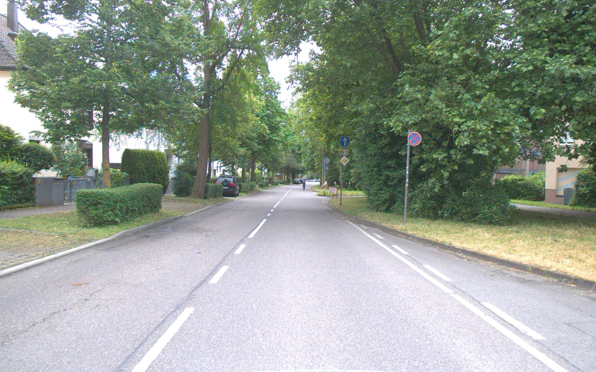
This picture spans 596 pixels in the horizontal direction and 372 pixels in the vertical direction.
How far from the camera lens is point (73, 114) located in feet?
47.9

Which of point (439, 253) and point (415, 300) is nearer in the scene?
point (415, 300)

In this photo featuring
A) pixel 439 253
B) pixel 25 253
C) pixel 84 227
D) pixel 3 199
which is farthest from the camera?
pixel 3 199

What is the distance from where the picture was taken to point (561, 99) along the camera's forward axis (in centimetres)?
1591

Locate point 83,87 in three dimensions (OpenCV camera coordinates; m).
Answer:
(-6.17, -2.69, 14.65)

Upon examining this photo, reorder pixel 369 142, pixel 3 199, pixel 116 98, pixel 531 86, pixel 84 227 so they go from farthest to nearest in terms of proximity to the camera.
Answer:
pixel 369 142 > pixel 3 199 > pixel 116 98 > pixel 531 86 > pixel 84 227

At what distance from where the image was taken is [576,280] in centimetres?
803

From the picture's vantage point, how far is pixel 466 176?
702 inches

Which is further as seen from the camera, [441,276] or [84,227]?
[84,227]

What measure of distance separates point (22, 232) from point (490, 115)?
13081mm

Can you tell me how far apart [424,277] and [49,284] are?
5804 mm

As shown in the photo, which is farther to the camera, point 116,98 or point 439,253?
point 116,98

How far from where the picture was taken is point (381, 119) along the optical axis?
2182 centimetres

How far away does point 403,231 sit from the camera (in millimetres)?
15359

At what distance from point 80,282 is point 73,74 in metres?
9.99

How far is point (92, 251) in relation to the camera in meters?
11.0

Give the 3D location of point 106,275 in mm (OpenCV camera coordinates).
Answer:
(-3152, 1404, 8412)

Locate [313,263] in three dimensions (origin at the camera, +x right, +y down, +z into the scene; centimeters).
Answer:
(30, 141, 966)

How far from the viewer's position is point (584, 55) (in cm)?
1495

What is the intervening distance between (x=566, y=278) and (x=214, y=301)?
18.6 ft

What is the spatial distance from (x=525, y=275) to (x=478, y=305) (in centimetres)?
283

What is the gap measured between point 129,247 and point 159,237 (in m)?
2.15

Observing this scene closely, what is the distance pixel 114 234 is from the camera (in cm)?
1342
